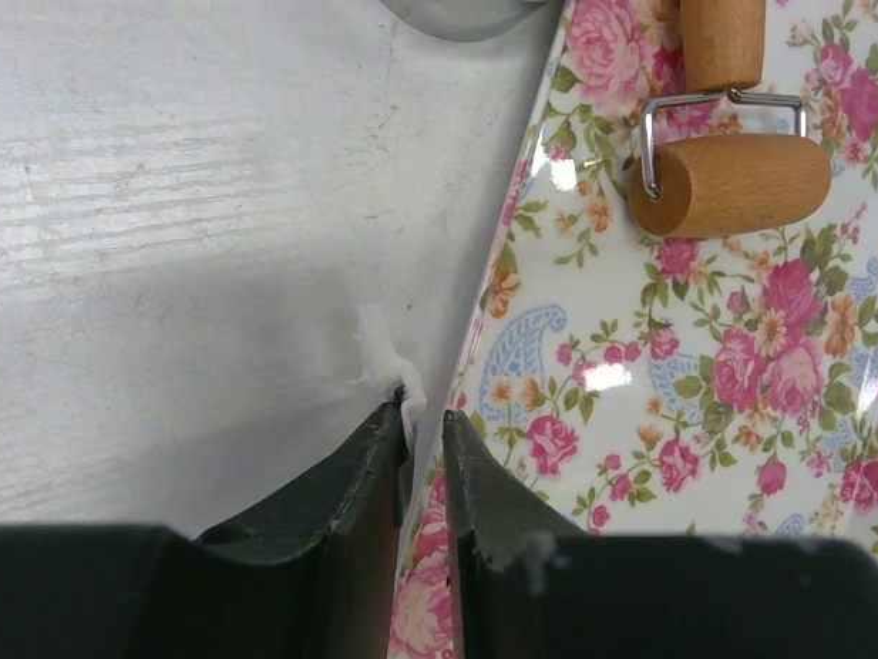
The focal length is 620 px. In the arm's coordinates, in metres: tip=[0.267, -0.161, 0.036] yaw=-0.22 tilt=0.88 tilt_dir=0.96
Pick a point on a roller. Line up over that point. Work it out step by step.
Roller: at (729, 184)
Where the gripper would land: (389, 402)
Offset right in the picture ≈ 0.089 m
Offset up in the picture ≈ 0.062 m
Picture right, in the arm's axes = (cos(yaw), sin(yaw)) = (cos(-0.22), sin(-0.22)) = (0.976, -0.218)
Picture up, in the arm's axes = (-sin(yaw), cos(yaw)) = (0.218, 0.976)
Move = offset right * picture right + offset up * picture up = 0.089 * (0.976, -0.218) + 0.062 * (0.218, 0.976) = (0.100, 0.041) m
Target = tip + move = (0.267, -0.161) + (0.100, 0.041) = (0.367, -0.120) m
Distance to move = sqrt(0.100^2 + 0.041^2) = 0.108 m
Lined up before moving (within 0.02 m)? 0.108 >= 0.02, so no
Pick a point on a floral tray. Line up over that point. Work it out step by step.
Floral tray: at (696, 377)
Where the gripper would land: (389, 402)
Offset right in the picture ≈ 0.110 m
Offset up in the picture ≈ 0.002 m
Picture right, in the arm's axes = (cos(yaw), sin(yaw)) = (cos(-0.22), sin(-0.22)) = (0.976, -0.218)
Picture up, in the arm's axes = (-sin(yaw), cos(yaw)) = (0.218, 0.976)
Move = offset right * picture right + offset up * picture up = 0.110 * (0.976, -0.218) + 0.002 * (0.218, 0.976) = (0.108, -0.022) m
Target = tip + move = (0.267, -0.161) + (0.108, -0.022) = (0.375, -0.183) m
Distance to move = sqrt(0.108^2 + (-0.022)^2) = 0.110 m
Lined up before moving (within 0.02 m)? 0.110 >= 0.02, so no
